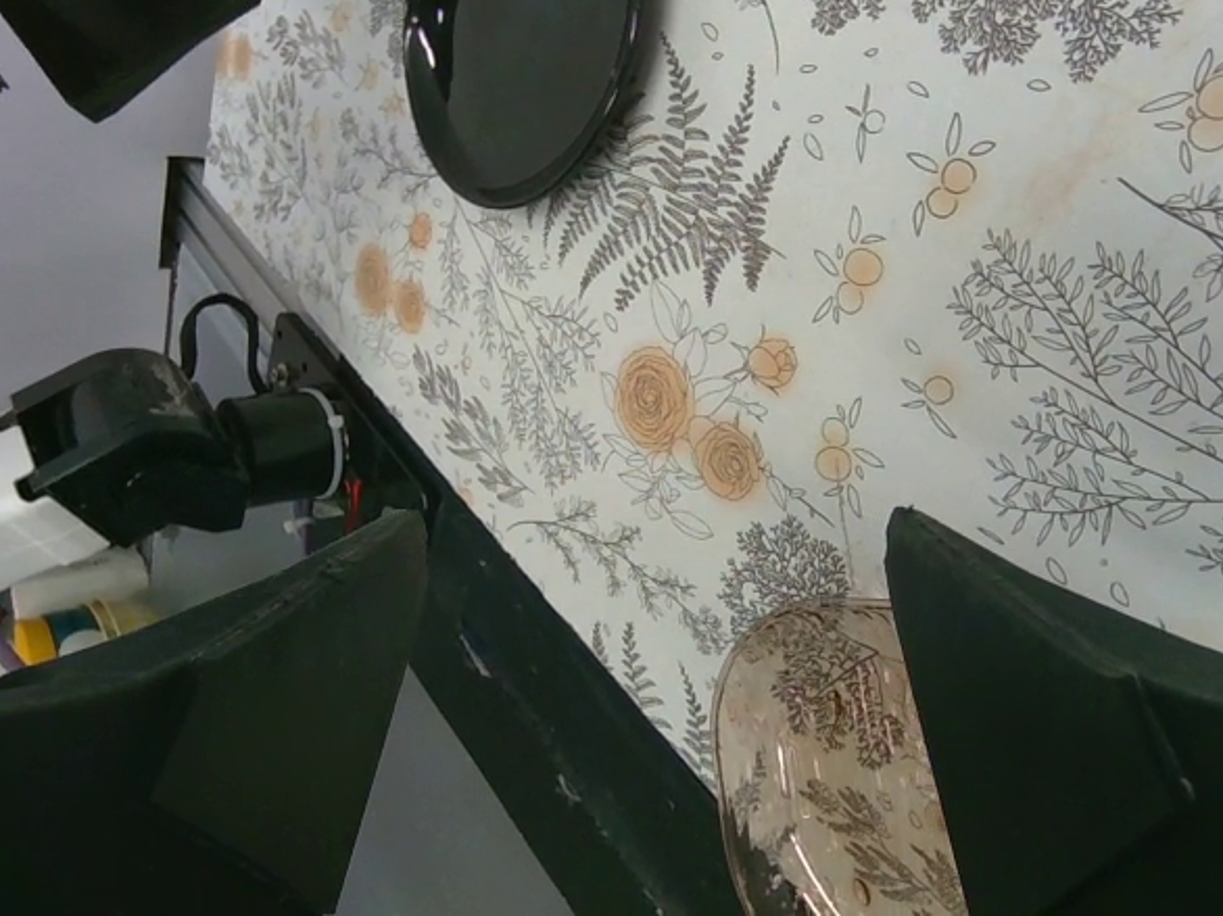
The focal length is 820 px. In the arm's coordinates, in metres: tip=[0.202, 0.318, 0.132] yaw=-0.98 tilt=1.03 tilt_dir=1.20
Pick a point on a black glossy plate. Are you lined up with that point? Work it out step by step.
Black glossy plate: at (524, 3)
Spot straight below the gripper: (943, 465)
Gap right in the image ≈ -0.177 m
Gap up in the image ≈ 0.173 m
Image right, in the arm's axes = (cos(yaw), sin(yaw)) = (cos(-0.98), sin(-0.98)) = (0.557, -0.830)
Image up, in the arm's axes = (-sin(yaw), cos(yaw)) = (0.830, 0.557)
Move = gap right * image right + gap up * image up = -0.177 * (0.557, -0.830) + 0.173 * (0.830, 0.557) = (0.045, 0.243) m
Goal = tip + move = (0.202, 0.318) + (0.045, 0.243) = (0.247, 0.561) m
Distance to move = sqrt(0.045^2 + 0.243^2) = 0.247 m
Lined up (within 0.02 m)? 0.247 >= 0.02, so no
